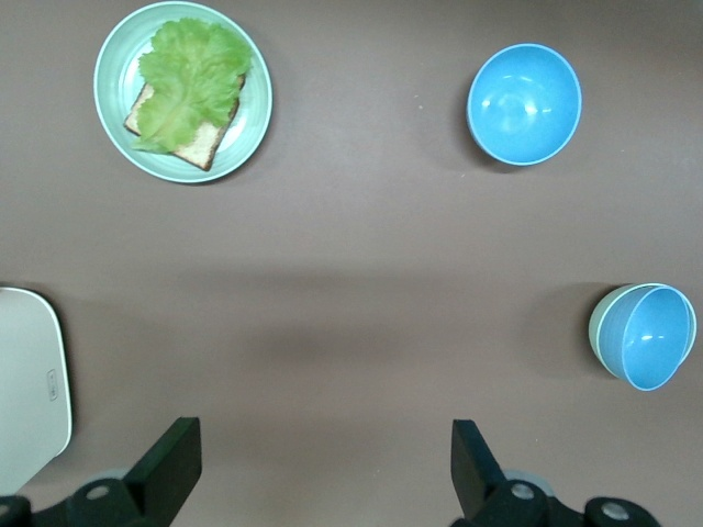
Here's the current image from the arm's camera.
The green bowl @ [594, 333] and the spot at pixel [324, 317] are 36 centimetres apart.
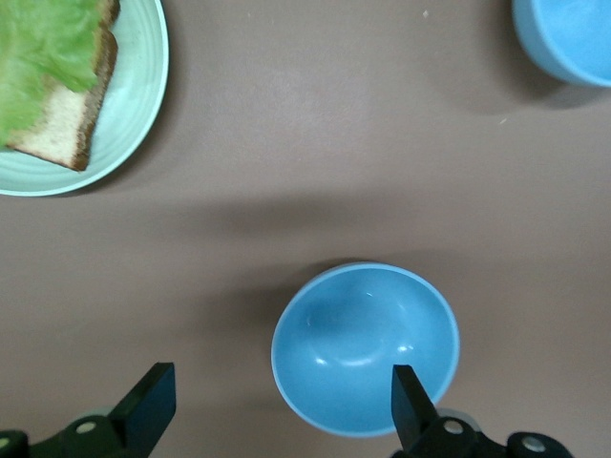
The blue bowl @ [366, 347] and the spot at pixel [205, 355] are 13 centimetres apart.
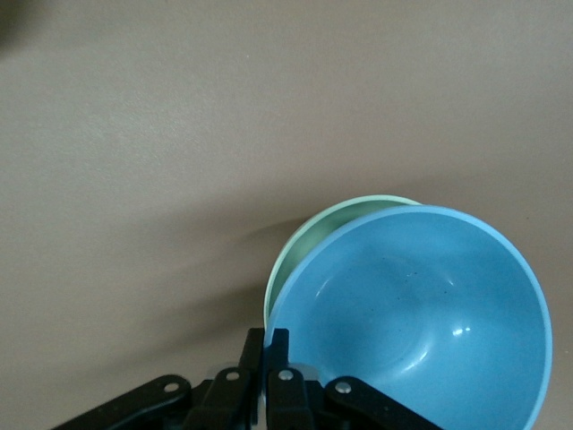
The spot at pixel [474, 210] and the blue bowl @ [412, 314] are 13 centimetres apart.
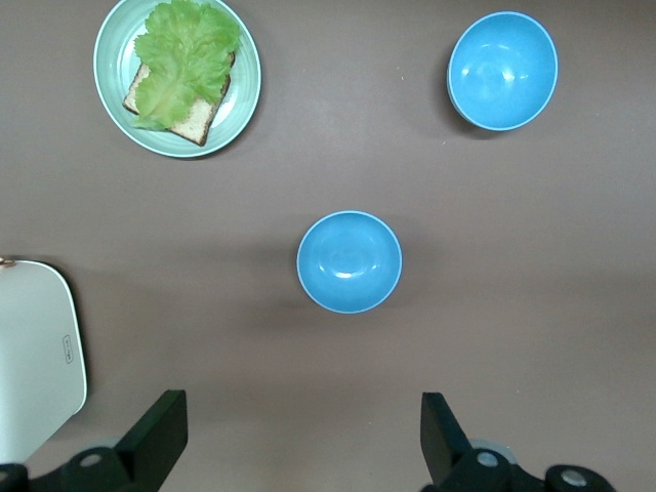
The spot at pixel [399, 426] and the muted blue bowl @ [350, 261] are 28 centimetres apart.
